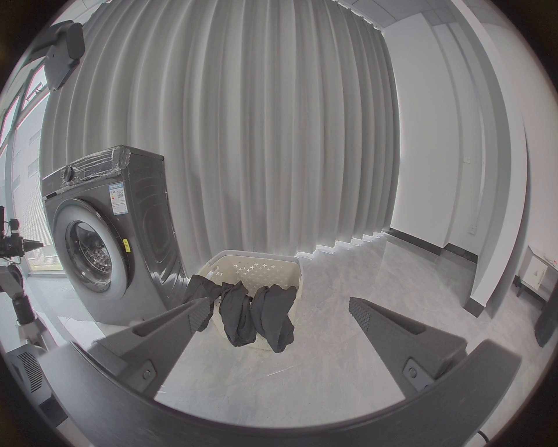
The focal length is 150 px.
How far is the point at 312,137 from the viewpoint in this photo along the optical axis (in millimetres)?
1006

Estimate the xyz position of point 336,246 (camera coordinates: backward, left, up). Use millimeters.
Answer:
(-1478, -578, -230)

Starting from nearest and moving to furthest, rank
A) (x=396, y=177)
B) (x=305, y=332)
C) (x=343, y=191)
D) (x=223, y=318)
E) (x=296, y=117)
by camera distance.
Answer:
(x=223, y=318) → (x=305, y=332) → (x=296, y=117) → (x=343, y=191) → (x=396, y=177)

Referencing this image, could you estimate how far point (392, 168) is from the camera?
4.815ft

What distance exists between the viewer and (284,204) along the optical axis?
3.639 feet

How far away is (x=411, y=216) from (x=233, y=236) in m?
1.917

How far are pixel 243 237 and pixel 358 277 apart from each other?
0.870m

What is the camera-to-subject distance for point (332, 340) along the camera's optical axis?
1.851ft

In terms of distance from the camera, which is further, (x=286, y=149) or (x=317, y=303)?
(x=286, y=149)

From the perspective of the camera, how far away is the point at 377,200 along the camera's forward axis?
1.456 meters

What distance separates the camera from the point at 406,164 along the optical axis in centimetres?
137.9

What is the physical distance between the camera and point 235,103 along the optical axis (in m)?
0.747

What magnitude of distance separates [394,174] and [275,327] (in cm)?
197.3

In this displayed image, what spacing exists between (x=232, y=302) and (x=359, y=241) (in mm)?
1540

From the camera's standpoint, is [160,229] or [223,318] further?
[160,229]

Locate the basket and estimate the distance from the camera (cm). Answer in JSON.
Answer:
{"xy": [261, 270], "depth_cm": 68.1}

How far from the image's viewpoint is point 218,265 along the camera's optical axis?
2.086 feet

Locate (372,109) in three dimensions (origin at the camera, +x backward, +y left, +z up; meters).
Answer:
(-1.087, -0.885, 1.081)
